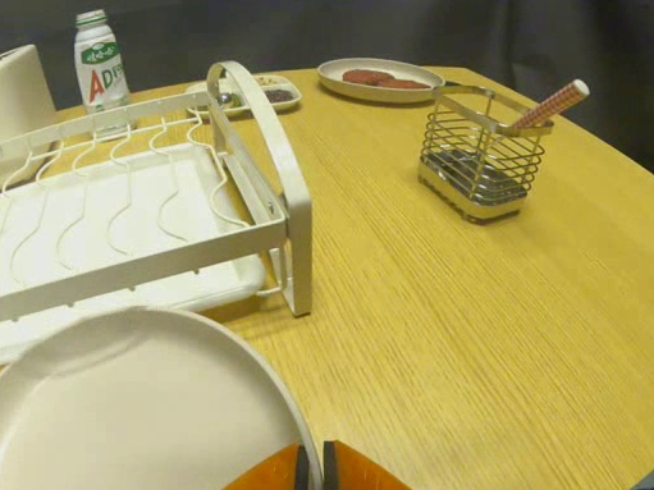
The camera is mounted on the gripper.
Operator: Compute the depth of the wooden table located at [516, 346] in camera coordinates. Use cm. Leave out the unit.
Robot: 22.5
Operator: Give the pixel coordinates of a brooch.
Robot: not in the image
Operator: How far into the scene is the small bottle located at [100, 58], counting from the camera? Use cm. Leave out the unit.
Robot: 38.5
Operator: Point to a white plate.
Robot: [106, 448]
